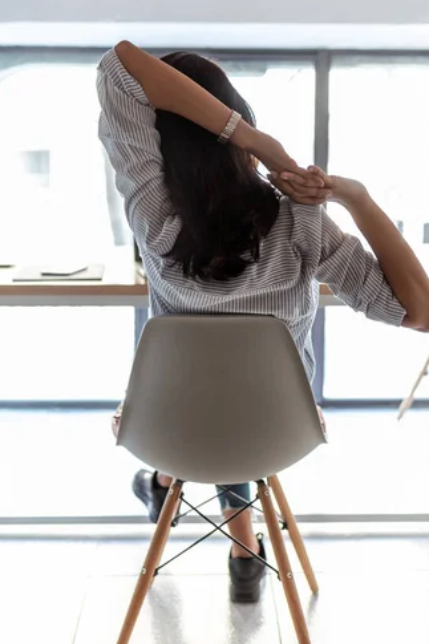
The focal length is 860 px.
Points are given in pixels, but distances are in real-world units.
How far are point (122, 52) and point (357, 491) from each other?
5.72 feet

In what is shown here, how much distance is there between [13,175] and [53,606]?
2372mm

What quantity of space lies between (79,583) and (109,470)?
884 millimetres

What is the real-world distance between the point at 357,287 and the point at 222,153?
0.35 m

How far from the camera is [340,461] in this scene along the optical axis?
3194 mm

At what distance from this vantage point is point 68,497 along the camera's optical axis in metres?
2.82

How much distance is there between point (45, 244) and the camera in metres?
2.72

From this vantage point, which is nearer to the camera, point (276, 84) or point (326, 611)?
point (326, 611)

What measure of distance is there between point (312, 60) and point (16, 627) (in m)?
2.75

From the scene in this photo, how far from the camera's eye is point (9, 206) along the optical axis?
13.1 feet

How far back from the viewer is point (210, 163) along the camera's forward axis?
5.15 ft

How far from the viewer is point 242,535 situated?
2082mm

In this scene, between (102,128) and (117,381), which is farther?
(117,381)

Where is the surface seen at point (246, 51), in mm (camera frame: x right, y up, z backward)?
(139, 1180, -3803)

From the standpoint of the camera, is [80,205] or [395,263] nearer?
[395,263]

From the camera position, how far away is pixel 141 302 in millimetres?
2081

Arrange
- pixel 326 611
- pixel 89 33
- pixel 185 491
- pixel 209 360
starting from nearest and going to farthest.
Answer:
pixel 209 360 → pixel 326 611 → pixel 185 491 → pixel 89 33

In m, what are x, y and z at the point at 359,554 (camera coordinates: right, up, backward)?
(0.40, -0.65, -2.38)

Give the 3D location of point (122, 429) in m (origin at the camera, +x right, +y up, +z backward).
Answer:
(-0.18, -0.21, -1.71)

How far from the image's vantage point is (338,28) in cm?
339

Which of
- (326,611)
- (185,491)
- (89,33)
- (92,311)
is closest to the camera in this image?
(326,611)

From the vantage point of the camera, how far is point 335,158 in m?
3.98

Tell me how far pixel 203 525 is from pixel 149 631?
60 centimetres
